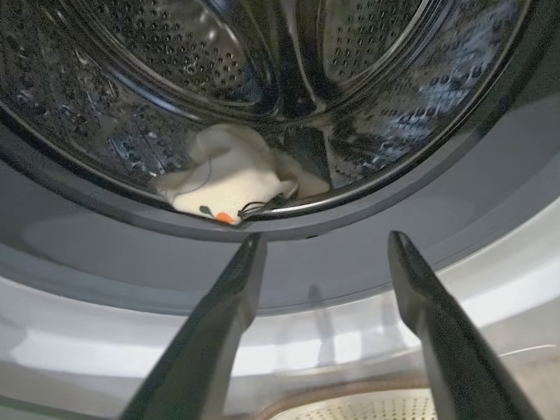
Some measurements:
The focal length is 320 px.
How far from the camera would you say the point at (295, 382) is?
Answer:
roughly 13.1 in
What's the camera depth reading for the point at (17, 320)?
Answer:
roughly 9.0 in
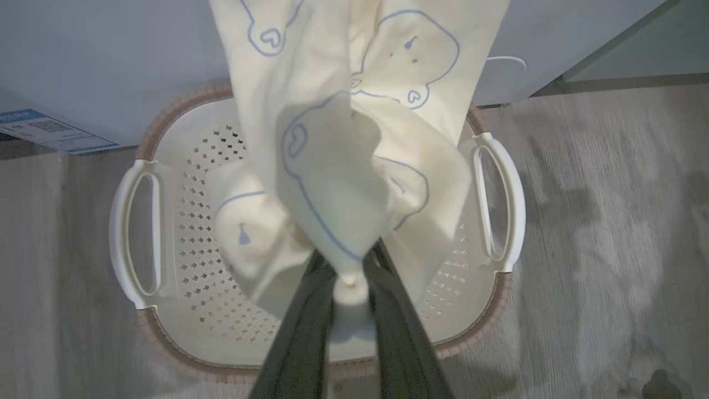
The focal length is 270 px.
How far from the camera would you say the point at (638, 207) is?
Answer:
roughly 15.0 in
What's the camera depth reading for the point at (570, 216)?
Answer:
roughly 14.6 in
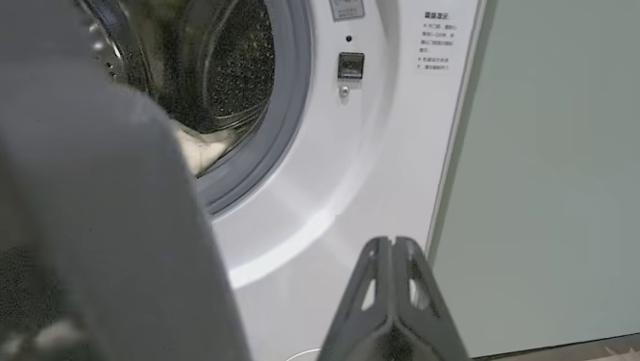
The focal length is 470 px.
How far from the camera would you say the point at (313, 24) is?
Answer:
roughly 14.3 in
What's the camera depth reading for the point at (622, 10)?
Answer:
roughly 14.2 in
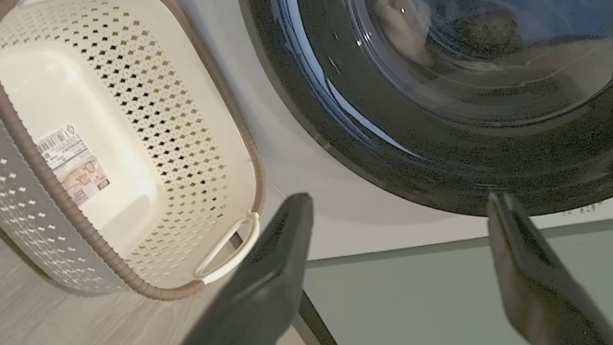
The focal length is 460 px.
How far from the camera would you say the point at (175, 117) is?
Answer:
roughly 22.5 in
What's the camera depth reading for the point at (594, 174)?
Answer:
roughly 15.6 in
